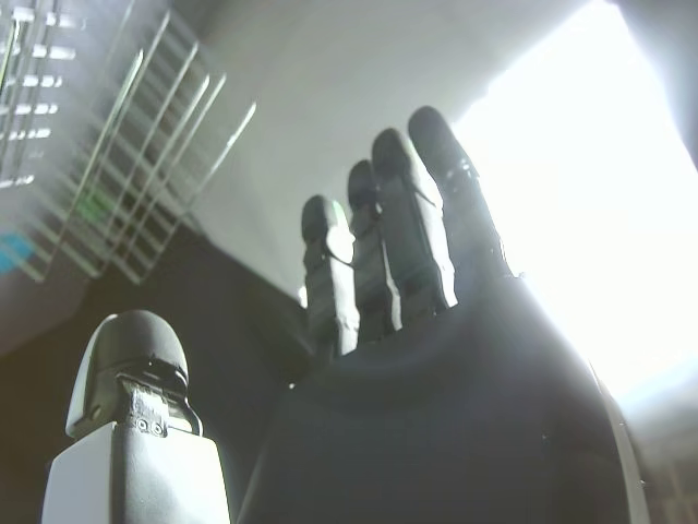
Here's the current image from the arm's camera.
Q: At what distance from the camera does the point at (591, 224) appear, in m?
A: 0.396 m
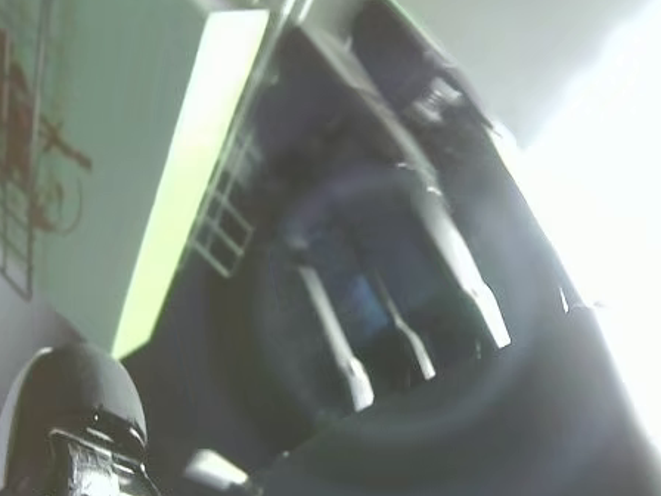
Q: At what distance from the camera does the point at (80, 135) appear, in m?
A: 0.219 m
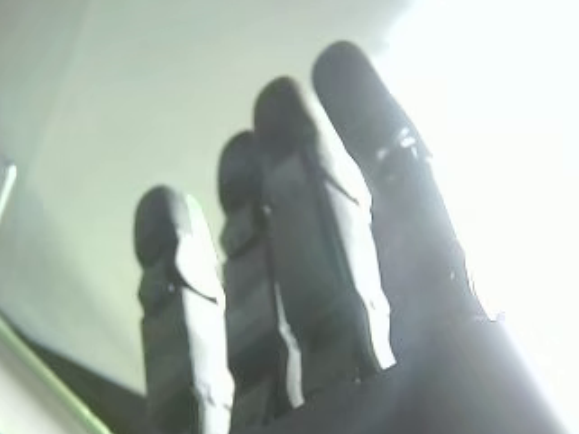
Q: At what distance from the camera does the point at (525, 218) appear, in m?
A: 0.413 m
